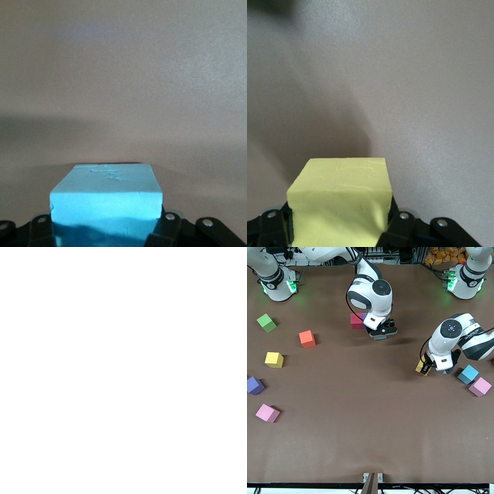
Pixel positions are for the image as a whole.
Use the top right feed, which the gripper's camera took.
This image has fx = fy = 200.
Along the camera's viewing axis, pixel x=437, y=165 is 20 cm out.
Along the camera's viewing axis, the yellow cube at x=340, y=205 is 12 cm out.
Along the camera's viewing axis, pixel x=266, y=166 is 19 cm out.
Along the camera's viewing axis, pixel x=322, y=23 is 17 cm out.
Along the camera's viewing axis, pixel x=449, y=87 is 19 cm out.
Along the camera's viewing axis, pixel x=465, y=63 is 19 cm out.
